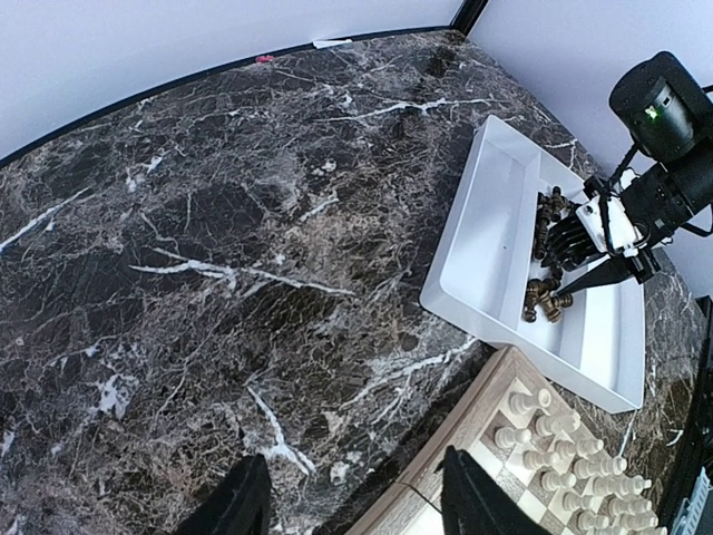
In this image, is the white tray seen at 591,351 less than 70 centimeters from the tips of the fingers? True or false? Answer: True
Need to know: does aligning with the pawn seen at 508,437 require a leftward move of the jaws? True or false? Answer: False
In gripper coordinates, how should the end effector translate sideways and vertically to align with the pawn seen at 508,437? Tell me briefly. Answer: You'd move 11.3 centimeters right and 12.1 centimeters down.
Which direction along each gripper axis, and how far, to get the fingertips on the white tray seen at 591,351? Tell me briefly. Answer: Shift 25.3 centimeters right, 13.0 centimeters down and 21.4 centimeters forward.
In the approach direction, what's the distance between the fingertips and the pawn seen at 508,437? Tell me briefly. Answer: Around 10.9 centimeters forward.
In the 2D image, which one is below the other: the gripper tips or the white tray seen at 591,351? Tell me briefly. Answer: In the 2D image, the gripper tips are below the white tray seen at 591,351.
